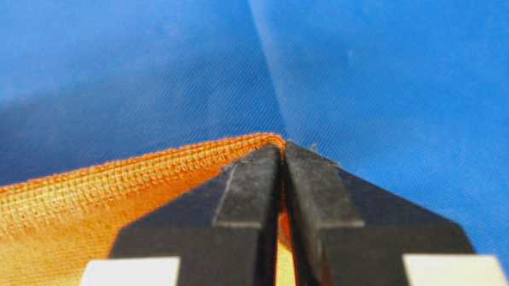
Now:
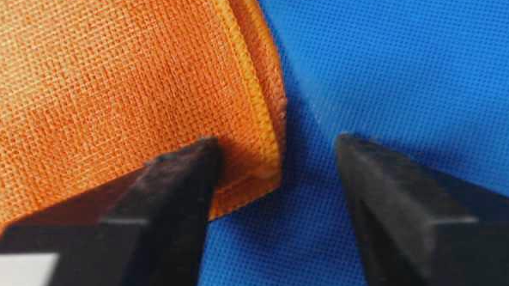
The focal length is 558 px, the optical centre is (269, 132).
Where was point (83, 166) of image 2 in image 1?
out of view
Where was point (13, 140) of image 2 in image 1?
out of view
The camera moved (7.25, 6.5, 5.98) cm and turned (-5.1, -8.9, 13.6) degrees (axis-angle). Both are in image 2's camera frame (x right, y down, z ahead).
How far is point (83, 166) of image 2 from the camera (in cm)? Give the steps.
In image 1: out of view, so can't triangulate
Depth: about 16.9 cm
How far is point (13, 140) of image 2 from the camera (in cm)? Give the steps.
In image 1: out of view, so can't triangulate
Depth: about 17.0 cm
